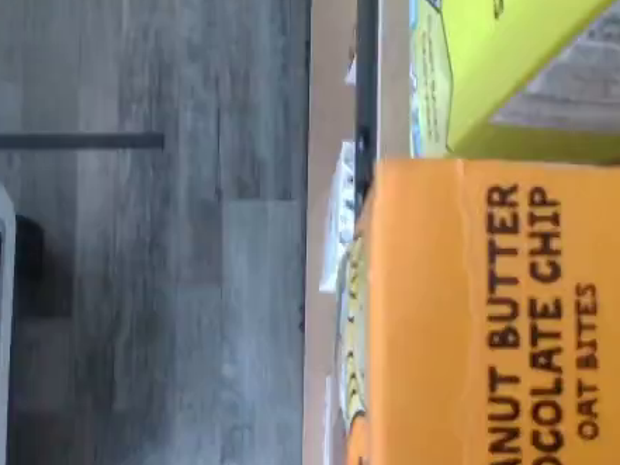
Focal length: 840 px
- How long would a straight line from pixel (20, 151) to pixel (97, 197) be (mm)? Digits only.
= 107
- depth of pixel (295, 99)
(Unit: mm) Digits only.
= 1051
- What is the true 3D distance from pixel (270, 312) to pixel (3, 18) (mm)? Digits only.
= 482
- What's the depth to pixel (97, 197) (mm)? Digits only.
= 1016
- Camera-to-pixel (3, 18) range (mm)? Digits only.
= 1051
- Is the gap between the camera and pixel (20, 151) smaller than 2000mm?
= Yep.
